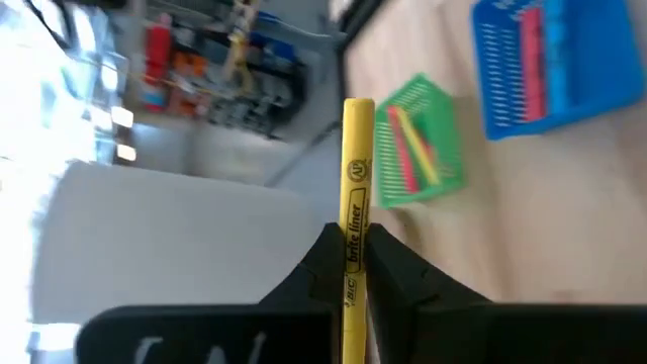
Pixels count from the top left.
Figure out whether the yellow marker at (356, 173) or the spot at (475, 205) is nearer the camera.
the yellow marker at (356, 173)

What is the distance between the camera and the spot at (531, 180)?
32.7 cm

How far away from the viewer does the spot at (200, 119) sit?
374.2 cm

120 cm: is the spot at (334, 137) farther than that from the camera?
yes

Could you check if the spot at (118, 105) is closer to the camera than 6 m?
yes

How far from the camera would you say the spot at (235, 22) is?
262.1 cm

